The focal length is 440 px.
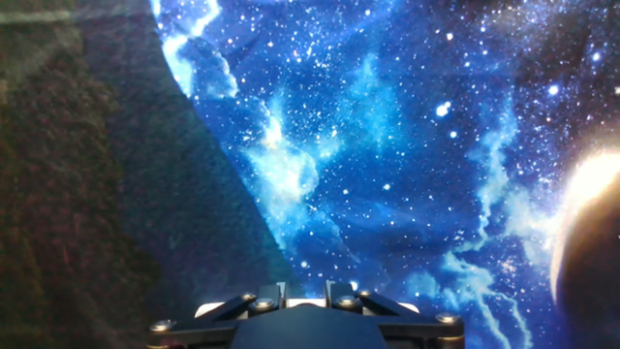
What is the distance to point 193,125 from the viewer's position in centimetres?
29.6

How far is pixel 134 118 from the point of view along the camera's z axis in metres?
0.295

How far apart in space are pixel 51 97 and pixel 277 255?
0.187 meters

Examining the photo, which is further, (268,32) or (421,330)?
(268,32)

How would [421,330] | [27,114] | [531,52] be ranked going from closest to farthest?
[421,330], [531,52], [27,114]

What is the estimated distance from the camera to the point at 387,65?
283 mm

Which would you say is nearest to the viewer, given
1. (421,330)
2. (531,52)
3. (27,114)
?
(421,330)

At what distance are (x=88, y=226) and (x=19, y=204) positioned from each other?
5.0 cm

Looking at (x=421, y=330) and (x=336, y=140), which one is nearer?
(x=421, y=330)

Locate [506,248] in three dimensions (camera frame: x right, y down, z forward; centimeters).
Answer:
(13.7, 5.5, 31.1)

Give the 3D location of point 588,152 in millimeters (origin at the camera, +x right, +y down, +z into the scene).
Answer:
(185, -12, 295)

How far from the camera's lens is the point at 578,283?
0.321 meters

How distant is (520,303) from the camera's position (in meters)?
0.321

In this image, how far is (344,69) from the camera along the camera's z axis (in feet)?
0.934

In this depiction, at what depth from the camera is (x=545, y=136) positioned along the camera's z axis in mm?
286

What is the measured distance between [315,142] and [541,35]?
0.156 meters

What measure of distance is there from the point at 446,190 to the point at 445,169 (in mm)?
16

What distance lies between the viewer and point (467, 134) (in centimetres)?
29.3

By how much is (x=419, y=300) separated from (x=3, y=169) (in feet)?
1.026

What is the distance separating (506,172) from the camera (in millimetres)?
295

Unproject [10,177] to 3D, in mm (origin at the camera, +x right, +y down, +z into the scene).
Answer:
(-212, 5, 307)

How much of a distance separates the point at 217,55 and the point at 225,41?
11 millimetres

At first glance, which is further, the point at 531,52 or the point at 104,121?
the point at 104,121
